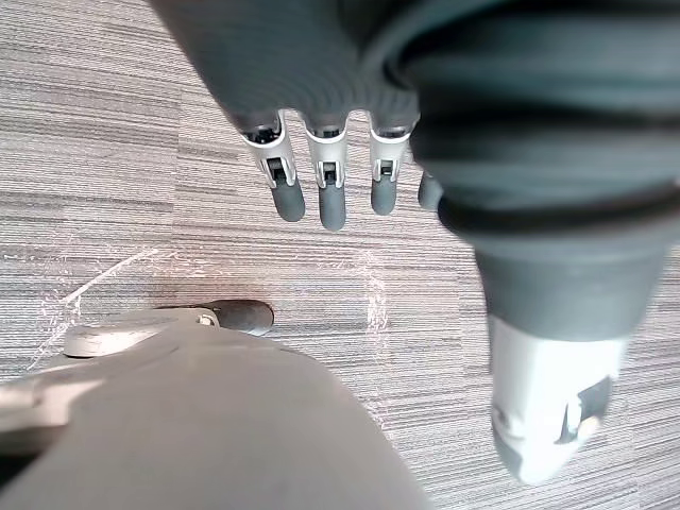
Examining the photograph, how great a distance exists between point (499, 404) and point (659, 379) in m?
1.118

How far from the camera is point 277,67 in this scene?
68 millimetres

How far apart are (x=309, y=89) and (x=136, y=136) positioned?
575mm

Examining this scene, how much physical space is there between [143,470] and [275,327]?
47.1 centimetres

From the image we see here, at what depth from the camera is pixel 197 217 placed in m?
0.527

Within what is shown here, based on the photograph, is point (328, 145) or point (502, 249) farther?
point (328, 145)

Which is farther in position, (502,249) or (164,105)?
(164,105)

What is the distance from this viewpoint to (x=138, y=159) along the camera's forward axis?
51.2cm

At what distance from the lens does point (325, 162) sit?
14.5cm

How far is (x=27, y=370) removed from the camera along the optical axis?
0.443 m

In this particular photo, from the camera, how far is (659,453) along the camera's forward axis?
0.806 m

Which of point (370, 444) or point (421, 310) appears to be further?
point (421, 310)

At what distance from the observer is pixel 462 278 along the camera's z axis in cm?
66.7

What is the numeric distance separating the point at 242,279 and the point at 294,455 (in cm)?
47.3

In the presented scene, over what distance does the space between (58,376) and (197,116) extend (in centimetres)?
52.5

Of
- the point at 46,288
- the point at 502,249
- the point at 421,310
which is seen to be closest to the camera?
the point at 502,249

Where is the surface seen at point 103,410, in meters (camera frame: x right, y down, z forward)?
(-0.082, 0.049, 0.107)

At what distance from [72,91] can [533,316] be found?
690mm

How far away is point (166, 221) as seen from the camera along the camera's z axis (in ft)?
1.686

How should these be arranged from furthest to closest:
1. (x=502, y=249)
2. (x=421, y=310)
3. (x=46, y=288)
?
(x=421, y=310) > (x=46, y=288) > (x=502, y=249)

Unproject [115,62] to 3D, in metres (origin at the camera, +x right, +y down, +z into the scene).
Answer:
(-0.378, -0.325, 0.517)

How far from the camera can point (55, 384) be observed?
0.404 feet

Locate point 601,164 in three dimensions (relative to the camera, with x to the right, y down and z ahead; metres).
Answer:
(0.039, -0.015, 0.050)
